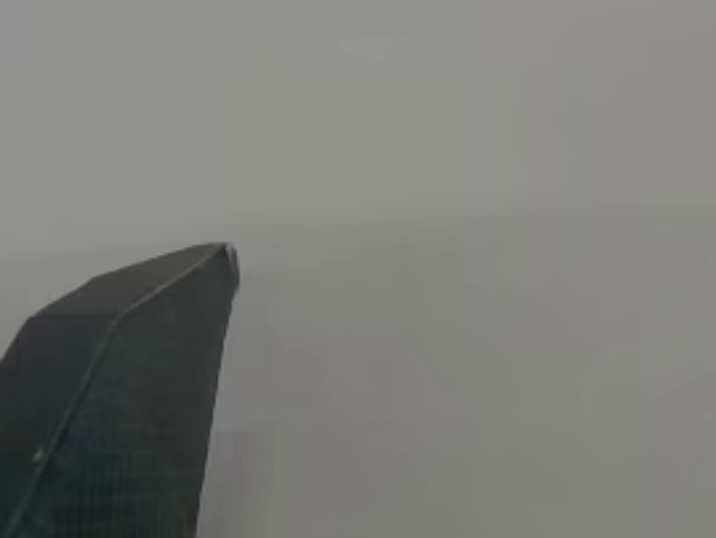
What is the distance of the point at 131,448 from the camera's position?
0.249 ft

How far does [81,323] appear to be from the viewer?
75 mm

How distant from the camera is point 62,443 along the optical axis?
0.07 meters

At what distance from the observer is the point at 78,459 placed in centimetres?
6.8

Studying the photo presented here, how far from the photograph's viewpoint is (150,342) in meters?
0.08

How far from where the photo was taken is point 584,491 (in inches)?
4.14

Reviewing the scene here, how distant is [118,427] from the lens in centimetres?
7.4
